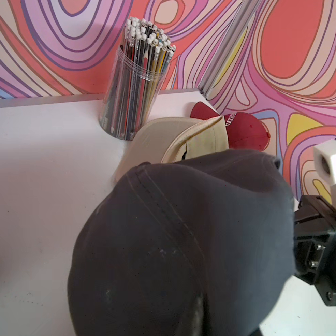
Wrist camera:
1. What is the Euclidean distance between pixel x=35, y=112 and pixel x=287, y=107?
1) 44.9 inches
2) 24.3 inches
2)
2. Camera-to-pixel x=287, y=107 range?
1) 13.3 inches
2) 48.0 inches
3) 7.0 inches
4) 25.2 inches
4)
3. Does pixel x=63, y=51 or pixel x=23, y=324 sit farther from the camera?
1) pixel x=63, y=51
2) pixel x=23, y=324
1)
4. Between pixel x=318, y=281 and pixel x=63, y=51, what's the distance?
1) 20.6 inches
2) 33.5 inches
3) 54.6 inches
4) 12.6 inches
1)
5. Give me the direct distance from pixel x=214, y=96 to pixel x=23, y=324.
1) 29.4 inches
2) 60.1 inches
1)
